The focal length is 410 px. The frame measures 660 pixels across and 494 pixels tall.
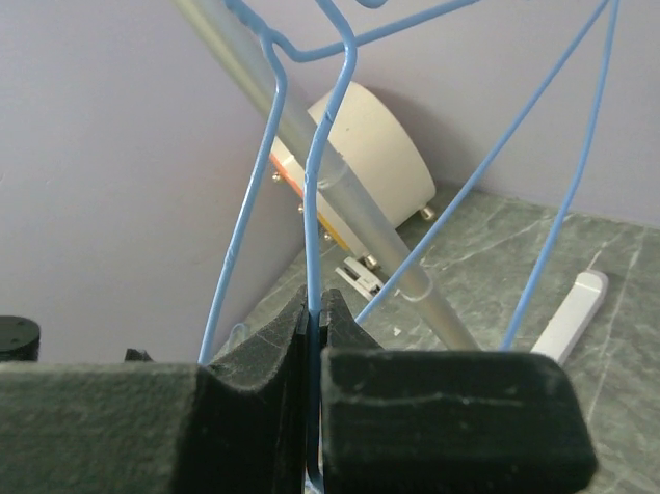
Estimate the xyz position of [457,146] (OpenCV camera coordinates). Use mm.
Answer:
(197, -155, 624)

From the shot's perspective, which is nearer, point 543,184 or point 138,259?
point 543,184

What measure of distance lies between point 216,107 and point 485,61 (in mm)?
462

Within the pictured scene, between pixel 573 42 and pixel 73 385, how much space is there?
0.463 m

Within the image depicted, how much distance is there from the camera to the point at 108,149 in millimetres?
647

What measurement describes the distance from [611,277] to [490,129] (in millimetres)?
238

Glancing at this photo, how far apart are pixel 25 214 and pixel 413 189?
1.900 ft

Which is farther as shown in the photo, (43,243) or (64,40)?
(43,243)

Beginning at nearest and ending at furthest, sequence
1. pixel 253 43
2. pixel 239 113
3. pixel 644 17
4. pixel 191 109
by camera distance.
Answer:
pixel 253 43, pixel 644 17, pixel 191 109, pixel 239 113

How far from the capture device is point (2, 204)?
0.590 metres

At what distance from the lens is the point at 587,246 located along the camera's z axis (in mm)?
512

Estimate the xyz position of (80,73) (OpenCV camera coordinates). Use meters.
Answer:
(-0.368, -0.257, 0.601)

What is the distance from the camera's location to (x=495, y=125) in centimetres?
53.0

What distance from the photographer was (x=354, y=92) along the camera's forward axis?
58.6 cm

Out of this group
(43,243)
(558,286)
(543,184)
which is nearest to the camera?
(558,286)

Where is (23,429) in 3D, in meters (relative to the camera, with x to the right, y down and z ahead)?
(-0.023, 0.014, 0.031)

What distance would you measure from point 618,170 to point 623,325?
0.572 ft

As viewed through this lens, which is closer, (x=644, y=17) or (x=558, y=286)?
(x=644, y=17)

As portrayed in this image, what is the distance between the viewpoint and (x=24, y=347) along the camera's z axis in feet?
1.128

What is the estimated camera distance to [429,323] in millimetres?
311

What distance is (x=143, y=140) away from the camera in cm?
67.1

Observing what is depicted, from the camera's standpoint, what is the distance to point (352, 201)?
0.237 metres
